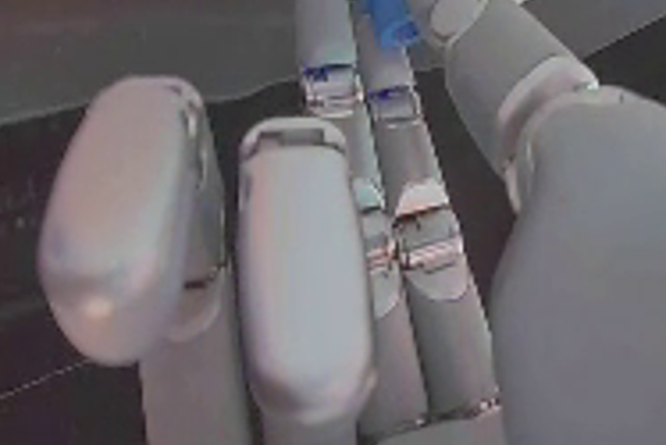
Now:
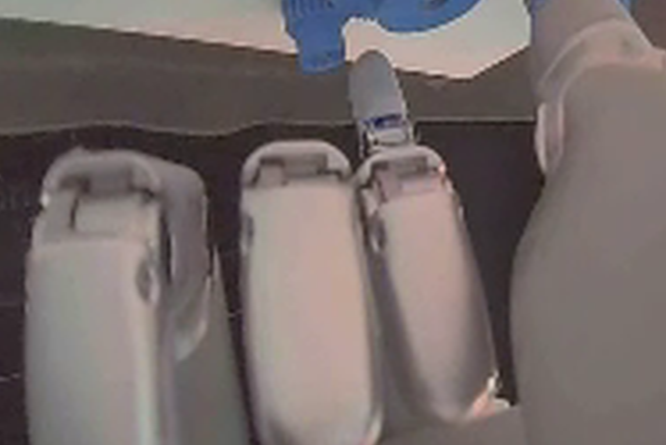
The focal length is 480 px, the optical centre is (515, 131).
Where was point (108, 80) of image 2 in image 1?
[114, 45]
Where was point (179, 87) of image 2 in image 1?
[196, 46]
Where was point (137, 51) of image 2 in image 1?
[151, 5]
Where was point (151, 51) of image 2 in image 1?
[168, 3]
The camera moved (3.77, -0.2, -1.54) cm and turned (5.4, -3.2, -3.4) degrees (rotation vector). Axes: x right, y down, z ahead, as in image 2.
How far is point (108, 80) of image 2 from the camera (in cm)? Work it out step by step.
Same point in image 1: (114, 45)
Lens distortion: too large to triangulate
Depth ≈ 15.0 cm
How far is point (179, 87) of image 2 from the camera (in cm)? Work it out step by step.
Same point in image 1: (196, 46)
Lens distortion: too large to triangulate
Depth ≈ 18.2 cm
